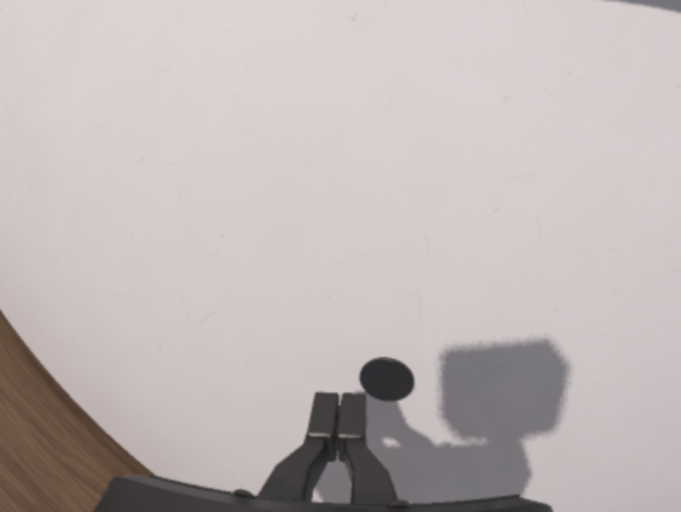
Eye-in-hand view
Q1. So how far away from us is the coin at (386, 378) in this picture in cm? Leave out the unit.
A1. 15.7

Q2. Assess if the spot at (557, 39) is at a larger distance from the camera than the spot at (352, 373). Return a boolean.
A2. False

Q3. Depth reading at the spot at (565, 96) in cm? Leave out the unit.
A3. 10.2

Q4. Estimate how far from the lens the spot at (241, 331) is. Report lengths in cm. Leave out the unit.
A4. 17.2

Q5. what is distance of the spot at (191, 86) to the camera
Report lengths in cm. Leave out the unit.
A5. 13.6

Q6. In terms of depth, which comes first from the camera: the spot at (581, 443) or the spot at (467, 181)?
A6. spot at (467, 181)

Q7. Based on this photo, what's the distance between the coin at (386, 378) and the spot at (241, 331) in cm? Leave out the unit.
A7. 6.7

